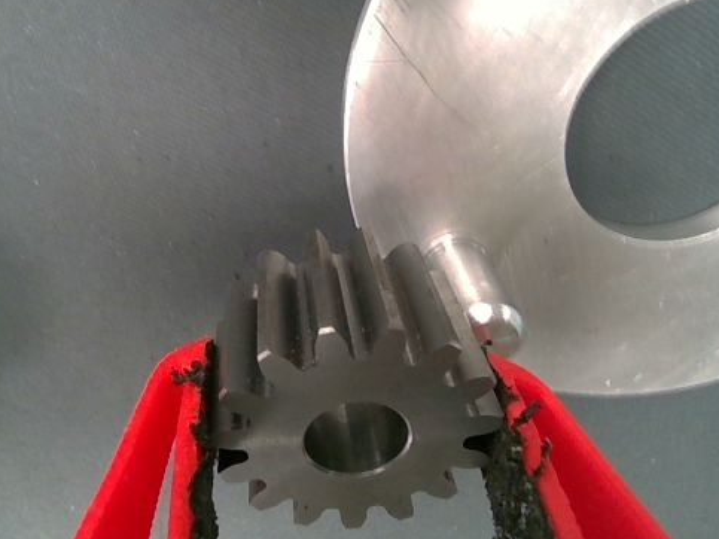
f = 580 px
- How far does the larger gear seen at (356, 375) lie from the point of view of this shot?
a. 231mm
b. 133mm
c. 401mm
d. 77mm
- d
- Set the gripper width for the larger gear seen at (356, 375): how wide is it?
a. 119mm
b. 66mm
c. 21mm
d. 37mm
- d
